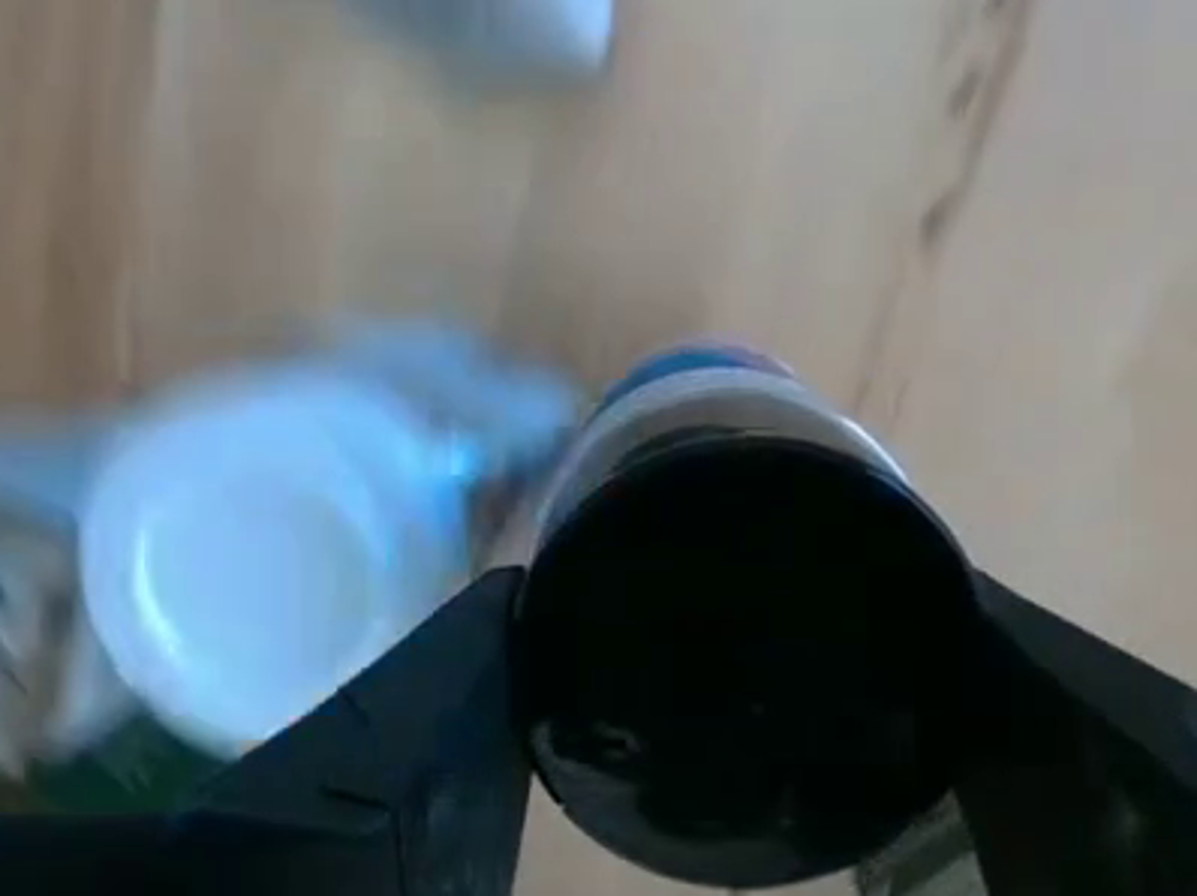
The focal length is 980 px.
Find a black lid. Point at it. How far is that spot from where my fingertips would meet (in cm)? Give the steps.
Where the fingertips would meet: at (739, 608), depth ≈ 10.9 cm
Black lid: at (750, 605), depth ≈ 8.7 cm
Forward = object depth - fingertip depth = 8.7 - 10.9 = -2.2 cm
Right of the fingertips ≈ -0.1 cm
Down from the fingertips ≈ -0.4 cm
Straight-line distance = sqrt(forward^2 + right^2 + down^2) = sqrt((-2.2)^2 + (-0.1)^2 + (-0.4)^2) = 2.2 cm
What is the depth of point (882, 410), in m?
0.214
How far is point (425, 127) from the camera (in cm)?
21.5
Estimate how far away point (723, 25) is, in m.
0.205
